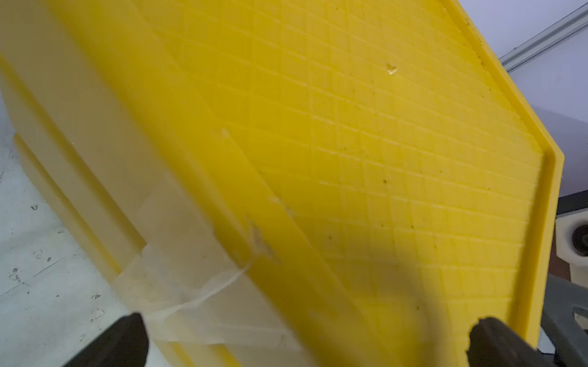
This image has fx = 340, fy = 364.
Q: For this image, is the camera closer to point (455, 304) or not, when compared with point (573, 160)?
A: Yes
Q: Give the 3D distance separating point (379, 204) and point (147, 136). Give it in inches.
A: Just about 2.6 inches.
Q: Now find how far point (573, 160) is from point (161, 14). Give it in inches.
A: roughly 30.7 inches
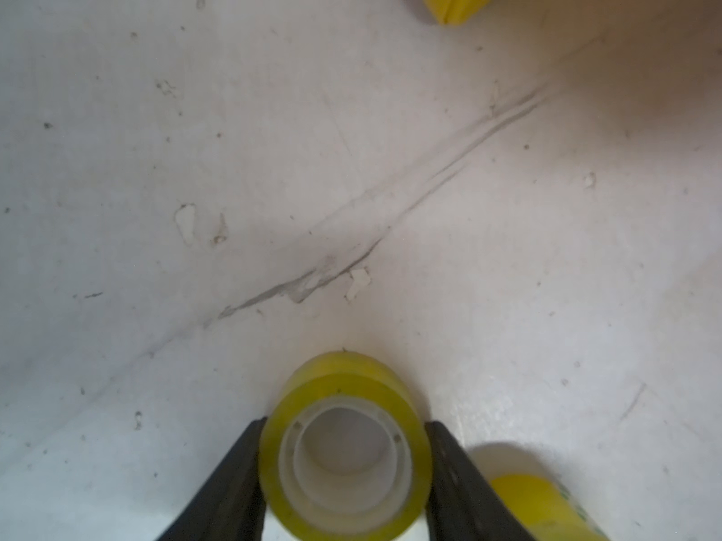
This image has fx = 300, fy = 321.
Q: Give the 3D distance separating point (409, 460) and point (363, 440). Give it in inches.
A: Just about 0.8 inches.
Q: Now find how far point (242, 308) is from point (502, 199). Give it in inches.
A: roughly 3.4 inches
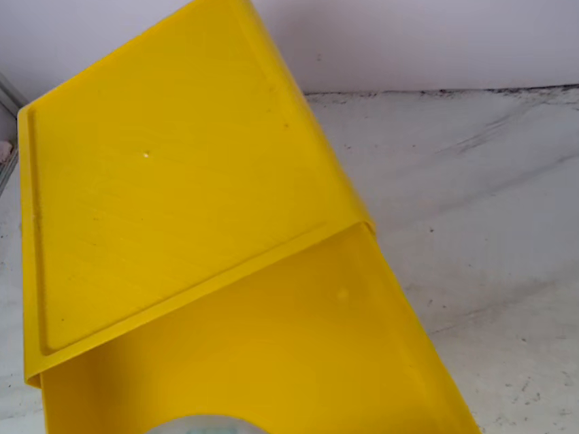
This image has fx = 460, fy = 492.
Q: Give the 3D distance separating point (235, 381) and point (137, 382). Give it in inches.
A: Just about 2.5 inches.
Q: Now find how far point (273, 405) is from point (339, 304). Give it in inches.
A: roughly 2.5 inches
